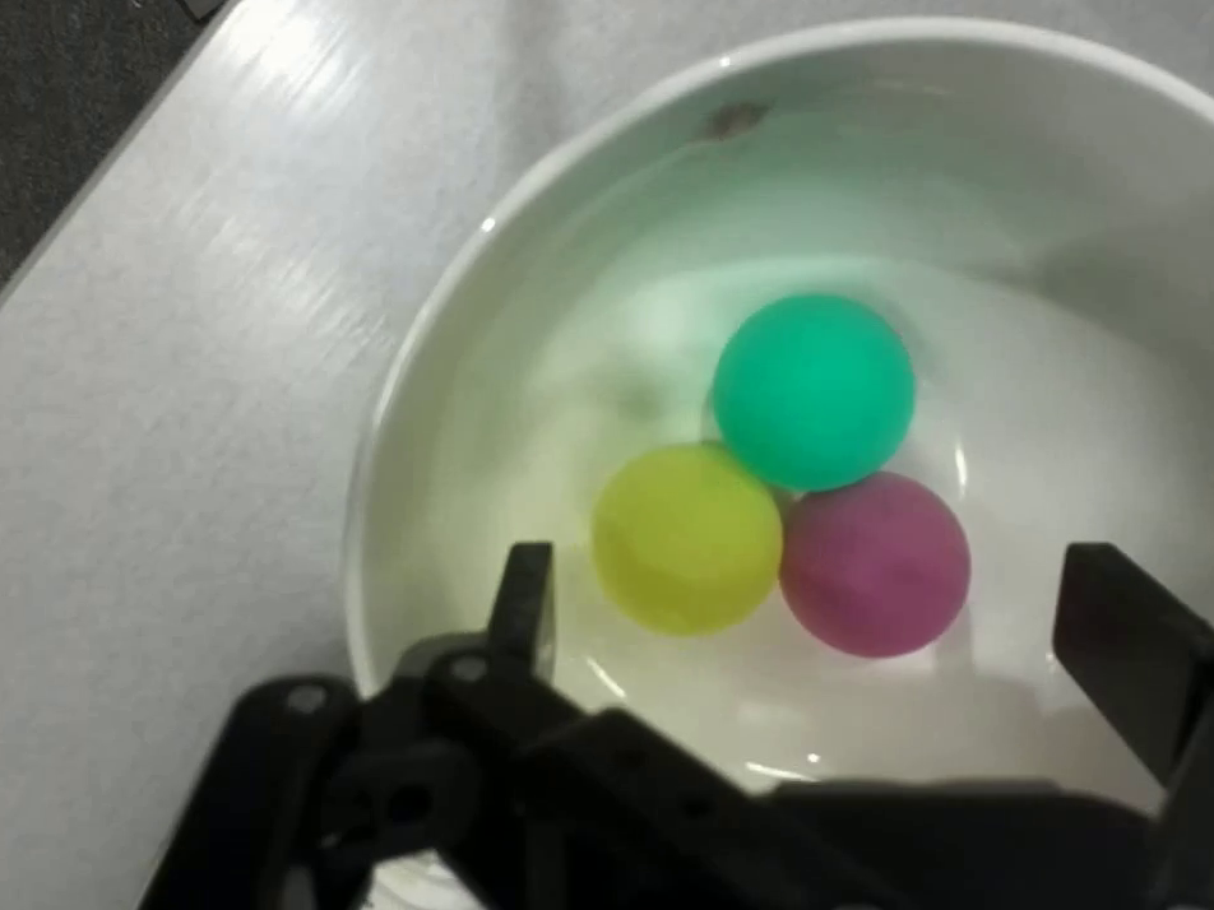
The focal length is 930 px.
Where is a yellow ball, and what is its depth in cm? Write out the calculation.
Location: (687, 519)
Edge pixels: (618, 473), (753, 608)
Size in the image = √((753 - 618)² + (608 - 473)²) = 191 px
Physical size ≈ 3.8 cm
Depth = focal length · physical size / size in the image = 930 · 3.8 / 191 = 18.5 cm
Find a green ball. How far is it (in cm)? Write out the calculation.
Location: (812, 379)
Edge pixels: (713, 393), (913, 393)
Size in the image = 913 - 713 = 200 px
Physical size ≈ 3.6 cm
Depth = focal length · physical size / size in the image = 930 · 3.6 / 200 = 16.7 cm
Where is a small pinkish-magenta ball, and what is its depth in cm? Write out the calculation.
Location: (875, 548)
Edge pixels: (786, 597), (964, 539)
Size in the image = √((964 - 786)² + (597 - 539)²) = 187 px
Physical size ≈ 3.6 cm
Depth = focal length · physical size / size in the image = 930 · 3.6 / 187 = 17.9 cm
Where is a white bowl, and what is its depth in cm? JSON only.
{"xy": [965, 172], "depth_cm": 16.2}
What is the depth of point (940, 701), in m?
0.208
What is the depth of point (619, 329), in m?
0.192
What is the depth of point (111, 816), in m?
0.248
